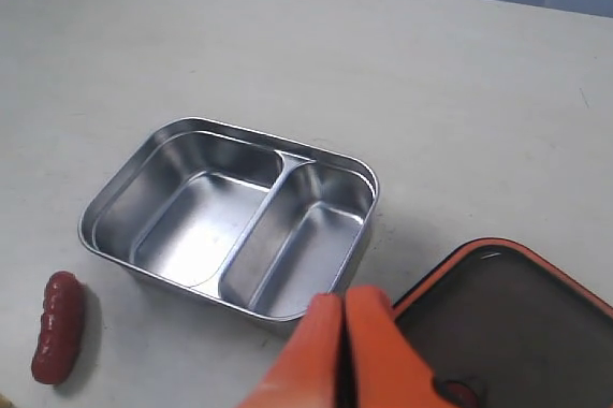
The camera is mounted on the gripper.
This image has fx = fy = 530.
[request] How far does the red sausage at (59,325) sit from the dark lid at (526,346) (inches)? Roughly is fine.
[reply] 13 inches
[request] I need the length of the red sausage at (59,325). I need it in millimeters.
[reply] 88 millimeters
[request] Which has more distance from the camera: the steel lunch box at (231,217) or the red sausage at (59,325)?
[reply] the steel lunch box
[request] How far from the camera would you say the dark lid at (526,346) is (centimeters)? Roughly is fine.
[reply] 37 centimeters
